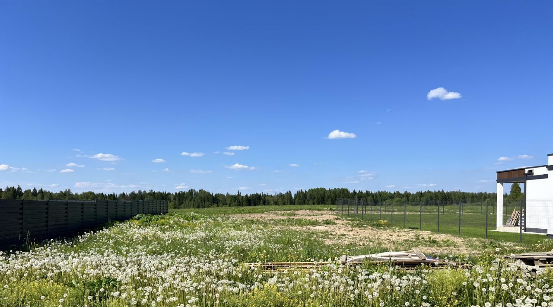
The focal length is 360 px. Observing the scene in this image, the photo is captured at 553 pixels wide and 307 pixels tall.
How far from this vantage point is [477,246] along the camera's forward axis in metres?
15.1

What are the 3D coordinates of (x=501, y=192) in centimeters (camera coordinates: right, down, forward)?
(1762, 302, 2805)

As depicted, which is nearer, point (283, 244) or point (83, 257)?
point (83, 257)

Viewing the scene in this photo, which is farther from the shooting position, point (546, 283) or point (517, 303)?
point (546, 283)

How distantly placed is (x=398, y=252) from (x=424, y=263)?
64 cm

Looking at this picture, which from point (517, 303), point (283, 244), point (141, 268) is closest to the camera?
point (517, 303)

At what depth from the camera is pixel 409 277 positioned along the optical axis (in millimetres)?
6105

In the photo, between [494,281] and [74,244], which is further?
[74,244]

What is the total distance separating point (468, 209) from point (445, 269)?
56.9 metres

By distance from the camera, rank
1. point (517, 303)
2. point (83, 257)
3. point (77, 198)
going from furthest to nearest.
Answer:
point (77, 198) → point (83, 257) → point (517, 303)

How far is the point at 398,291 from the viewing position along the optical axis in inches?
229

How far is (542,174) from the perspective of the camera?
79.8 feet

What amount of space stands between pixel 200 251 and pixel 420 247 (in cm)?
901

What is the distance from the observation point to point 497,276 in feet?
21.6

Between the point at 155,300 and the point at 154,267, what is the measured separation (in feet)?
5.32

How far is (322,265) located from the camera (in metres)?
8.02

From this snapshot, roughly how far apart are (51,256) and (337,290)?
328 inches

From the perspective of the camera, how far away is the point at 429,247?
48.9 feet

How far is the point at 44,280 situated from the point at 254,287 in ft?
13.5

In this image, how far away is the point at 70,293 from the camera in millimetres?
5988

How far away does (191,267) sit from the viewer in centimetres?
767

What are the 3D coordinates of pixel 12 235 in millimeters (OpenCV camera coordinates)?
(-9407, 2920, 12789)

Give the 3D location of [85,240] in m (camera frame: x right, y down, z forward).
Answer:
(-7.48, 3.42, 14.07)
